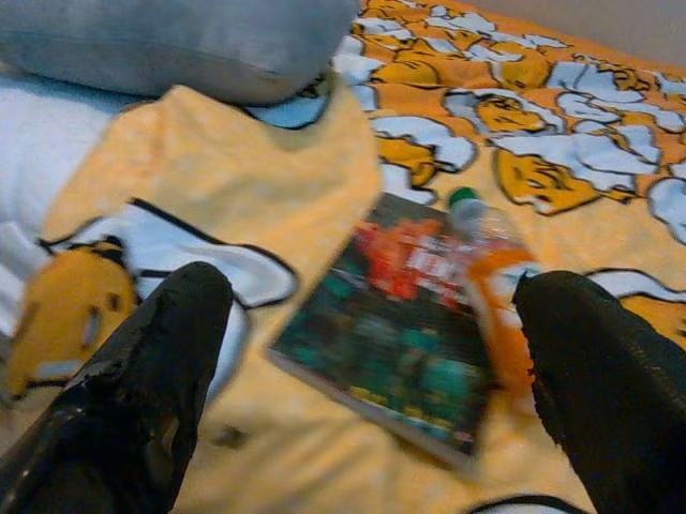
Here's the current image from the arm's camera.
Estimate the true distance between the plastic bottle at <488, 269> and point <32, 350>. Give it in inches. Roughly 13.0 inches.
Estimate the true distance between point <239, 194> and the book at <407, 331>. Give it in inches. Roughly 6.5 inches.
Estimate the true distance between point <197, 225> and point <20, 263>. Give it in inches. Roughly 7.6 inches.
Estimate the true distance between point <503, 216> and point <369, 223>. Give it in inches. Roughly 4.2 inches.
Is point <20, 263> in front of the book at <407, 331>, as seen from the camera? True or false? False
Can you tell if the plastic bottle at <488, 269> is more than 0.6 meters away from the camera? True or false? False
